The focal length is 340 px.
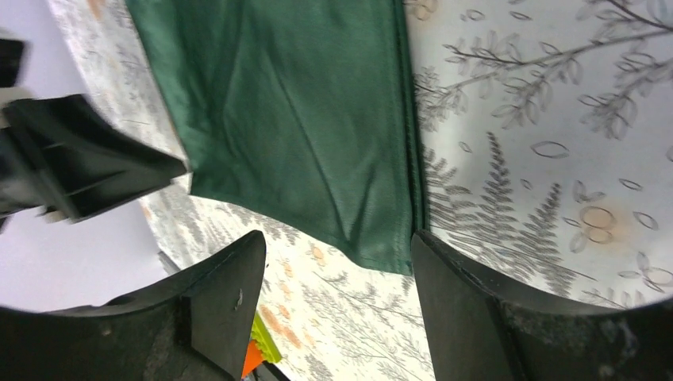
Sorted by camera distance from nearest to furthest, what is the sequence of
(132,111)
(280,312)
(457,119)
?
(457,119), (280,312), (132,111)

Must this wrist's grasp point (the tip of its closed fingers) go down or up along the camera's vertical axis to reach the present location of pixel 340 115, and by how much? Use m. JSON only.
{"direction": "up", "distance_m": 0.058}

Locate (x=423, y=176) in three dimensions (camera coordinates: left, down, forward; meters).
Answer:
(-0.038, -0.008, 0.154)

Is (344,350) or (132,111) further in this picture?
(132,111)

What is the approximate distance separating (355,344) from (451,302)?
0.200m

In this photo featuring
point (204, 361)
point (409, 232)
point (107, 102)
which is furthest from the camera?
point (107, 102)

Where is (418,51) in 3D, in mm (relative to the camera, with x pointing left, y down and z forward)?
(-30, -55, 131)

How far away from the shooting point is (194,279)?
9.0 cm

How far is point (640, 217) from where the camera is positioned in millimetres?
103

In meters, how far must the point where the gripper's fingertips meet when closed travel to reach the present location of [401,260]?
0.052

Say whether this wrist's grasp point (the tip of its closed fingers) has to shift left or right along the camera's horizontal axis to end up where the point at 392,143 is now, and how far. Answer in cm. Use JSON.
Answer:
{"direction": "right", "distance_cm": 2.5}

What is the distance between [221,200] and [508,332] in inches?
11.20

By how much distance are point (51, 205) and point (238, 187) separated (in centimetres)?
14.9

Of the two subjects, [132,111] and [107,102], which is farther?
[107,102]

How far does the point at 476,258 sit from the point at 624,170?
2.65 inches

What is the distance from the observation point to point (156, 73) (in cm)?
28.0

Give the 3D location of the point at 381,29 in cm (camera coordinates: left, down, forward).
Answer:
(-1.6, -6.5, 13.5)

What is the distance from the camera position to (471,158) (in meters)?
0.134

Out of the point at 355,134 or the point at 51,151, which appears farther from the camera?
the point at 51,151

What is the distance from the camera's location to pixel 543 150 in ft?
0.375

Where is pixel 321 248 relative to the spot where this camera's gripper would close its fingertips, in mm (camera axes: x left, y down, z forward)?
(12, 21, 98)

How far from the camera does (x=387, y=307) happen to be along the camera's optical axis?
219mm

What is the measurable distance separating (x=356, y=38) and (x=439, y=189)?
0.074 m

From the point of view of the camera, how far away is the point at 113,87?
18.30 inches

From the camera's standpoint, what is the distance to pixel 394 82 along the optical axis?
139 mm

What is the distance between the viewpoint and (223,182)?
0.299m

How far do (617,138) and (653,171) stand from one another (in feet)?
0.043
